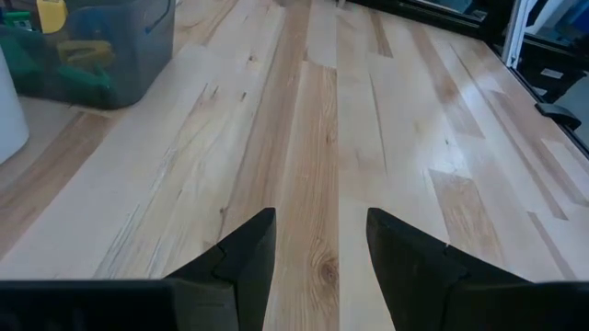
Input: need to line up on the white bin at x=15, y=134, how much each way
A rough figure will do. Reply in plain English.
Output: That's 18 cm to the left and 1 cm up.
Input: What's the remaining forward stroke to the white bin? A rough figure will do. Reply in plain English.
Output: Around 8 cm to go.
